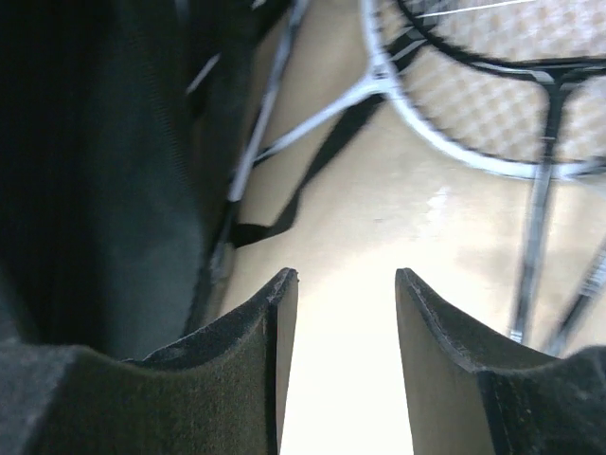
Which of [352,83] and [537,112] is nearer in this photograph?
[537,112]

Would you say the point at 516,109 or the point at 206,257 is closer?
the point at 516,109

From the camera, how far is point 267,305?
0.351ft

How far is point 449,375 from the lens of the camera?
2.80 inches

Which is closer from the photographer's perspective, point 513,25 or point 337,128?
point 513,25

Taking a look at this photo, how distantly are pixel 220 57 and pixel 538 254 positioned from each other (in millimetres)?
208

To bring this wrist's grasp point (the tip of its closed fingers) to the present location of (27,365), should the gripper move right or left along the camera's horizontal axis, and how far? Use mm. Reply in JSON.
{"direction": "left", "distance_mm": 38}

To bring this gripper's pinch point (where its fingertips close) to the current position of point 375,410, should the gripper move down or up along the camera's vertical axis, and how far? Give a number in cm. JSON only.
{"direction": "down", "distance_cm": 9.7}

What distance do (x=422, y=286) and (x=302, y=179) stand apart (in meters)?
0.16

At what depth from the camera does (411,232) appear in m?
0.23

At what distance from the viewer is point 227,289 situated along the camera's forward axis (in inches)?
12.27

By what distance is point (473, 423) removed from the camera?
0.189 ft

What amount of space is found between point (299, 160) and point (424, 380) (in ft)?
0.64

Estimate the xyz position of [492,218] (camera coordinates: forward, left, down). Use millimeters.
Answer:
(203, -98, -5)

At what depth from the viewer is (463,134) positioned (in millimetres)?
205

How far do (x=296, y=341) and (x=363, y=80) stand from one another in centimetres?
17.3

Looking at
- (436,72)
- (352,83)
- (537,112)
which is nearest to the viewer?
(537,112)

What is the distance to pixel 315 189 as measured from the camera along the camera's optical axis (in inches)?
10.37

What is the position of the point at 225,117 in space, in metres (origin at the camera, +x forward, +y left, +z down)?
(0.261, 0.047, -0.068)

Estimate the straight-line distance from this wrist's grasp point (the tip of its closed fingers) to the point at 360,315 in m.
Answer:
0.11

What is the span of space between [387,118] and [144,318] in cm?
21.8

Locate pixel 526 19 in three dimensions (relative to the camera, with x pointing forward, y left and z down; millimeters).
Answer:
(185, -107, -99)

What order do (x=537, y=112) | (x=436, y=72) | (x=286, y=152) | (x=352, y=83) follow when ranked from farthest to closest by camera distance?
(x=286, y=152), (x=352, y=83), (x=436, y=72), (x=537, y=112)

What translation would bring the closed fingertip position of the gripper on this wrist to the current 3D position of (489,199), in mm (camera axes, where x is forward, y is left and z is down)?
(55, -80, -32)

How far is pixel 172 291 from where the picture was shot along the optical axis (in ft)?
0.97

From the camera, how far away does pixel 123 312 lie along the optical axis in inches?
12.25
